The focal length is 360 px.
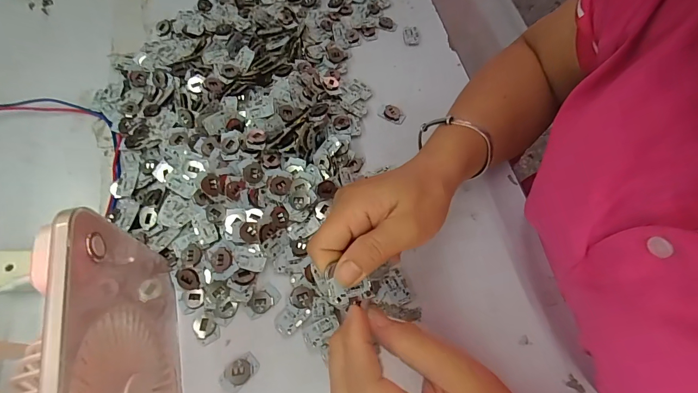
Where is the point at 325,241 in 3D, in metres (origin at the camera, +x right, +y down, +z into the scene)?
(-0.015, 0.030, 0.234)

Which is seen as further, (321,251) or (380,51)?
(380,51)

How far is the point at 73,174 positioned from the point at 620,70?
1.582ft

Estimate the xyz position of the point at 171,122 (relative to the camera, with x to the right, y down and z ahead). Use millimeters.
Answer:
(-183, -77, 370)

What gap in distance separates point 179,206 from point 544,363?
1.123 feet

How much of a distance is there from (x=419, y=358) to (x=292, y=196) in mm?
184

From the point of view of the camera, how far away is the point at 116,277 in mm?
300

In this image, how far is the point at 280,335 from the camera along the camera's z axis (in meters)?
0.293

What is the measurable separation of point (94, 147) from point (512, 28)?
77.9cm

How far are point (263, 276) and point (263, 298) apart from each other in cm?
1.9

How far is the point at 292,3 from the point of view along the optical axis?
466mm

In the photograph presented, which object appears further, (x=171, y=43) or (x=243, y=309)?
(x=171, y=43)

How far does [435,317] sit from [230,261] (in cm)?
18.2

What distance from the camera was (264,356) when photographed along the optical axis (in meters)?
0.288

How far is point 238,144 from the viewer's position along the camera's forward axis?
13.66 inches

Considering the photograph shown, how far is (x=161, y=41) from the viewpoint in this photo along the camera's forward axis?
0.436m

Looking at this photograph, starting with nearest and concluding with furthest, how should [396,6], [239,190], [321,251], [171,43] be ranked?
[321,251]
[239,190]
[171,43]
[396,6]

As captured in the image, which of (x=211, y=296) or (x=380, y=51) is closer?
(x=211, y=296)

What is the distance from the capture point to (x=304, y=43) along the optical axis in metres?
0.419

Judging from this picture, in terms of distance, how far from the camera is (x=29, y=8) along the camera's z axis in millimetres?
465

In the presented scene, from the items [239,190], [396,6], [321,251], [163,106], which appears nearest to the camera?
[321,251]

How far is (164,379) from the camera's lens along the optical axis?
0.259 meters

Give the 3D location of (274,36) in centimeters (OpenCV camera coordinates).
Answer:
(-8.9, -19.0, 42.5)
